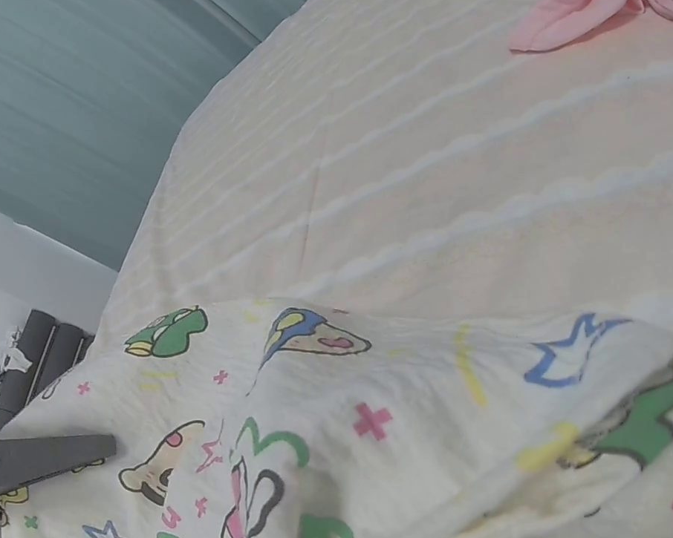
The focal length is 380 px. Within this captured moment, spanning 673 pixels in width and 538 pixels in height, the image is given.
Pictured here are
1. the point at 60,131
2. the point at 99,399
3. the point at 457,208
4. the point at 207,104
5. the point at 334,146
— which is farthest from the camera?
the point at 60,131

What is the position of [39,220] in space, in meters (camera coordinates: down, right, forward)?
(-0.368, -1.629, 1.810)

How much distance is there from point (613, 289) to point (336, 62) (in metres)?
0.513

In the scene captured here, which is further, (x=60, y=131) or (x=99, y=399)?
(x=60, y=131)

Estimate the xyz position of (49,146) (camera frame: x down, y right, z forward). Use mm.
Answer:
(-643, -1271, 1491)

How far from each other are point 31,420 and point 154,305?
1.284 ft

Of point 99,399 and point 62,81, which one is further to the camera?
point 62,81

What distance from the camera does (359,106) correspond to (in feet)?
1.381

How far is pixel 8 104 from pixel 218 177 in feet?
4.860

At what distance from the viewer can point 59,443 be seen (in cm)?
14.9

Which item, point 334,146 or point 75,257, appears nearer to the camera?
point 334,146

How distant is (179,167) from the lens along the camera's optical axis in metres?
0.950

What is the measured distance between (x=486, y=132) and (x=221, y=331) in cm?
22.1

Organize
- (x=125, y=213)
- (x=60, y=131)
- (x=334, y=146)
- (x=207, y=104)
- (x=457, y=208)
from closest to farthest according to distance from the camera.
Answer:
(x=457, y=208), (x=334, y=146), (x=207, y=104), (x=60, y=131), (x=125, y=213)

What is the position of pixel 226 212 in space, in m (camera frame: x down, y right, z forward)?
(-0.081, -0.148, 0.522)

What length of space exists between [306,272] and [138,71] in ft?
4.757

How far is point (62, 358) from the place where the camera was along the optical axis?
172.1 centimetres

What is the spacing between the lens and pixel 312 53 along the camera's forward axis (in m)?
0.667

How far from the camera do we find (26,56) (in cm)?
117.4

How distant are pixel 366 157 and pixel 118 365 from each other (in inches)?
10.54

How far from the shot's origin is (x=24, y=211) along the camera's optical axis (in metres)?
1.751

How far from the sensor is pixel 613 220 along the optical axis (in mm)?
174

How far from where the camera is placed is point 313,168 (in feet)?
1.339
